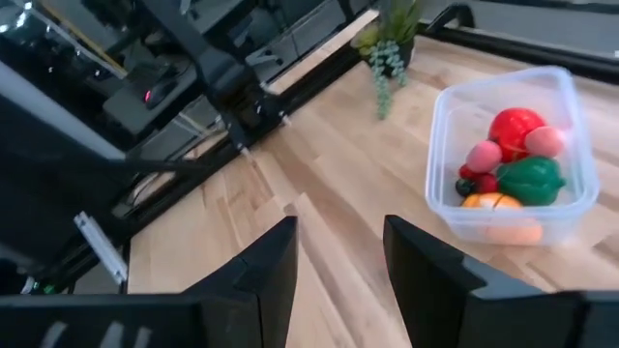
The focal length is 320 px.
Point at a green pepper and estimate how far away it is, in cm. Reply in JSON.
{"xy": [532, 182], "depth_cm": 29.1}
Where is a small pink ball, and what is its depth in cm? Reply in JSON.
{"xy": [485, 155], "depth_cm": 32.8}
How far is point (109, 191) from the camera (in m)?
0.623
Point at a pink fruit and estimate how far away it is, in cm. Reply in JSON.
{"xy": [545, 143], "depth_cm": 29.2}
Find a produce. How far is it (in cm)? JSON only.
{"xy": [516, 121], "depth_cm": 32.7}
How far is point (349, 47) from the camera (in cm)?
70.8
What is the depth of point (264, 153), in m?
0.630
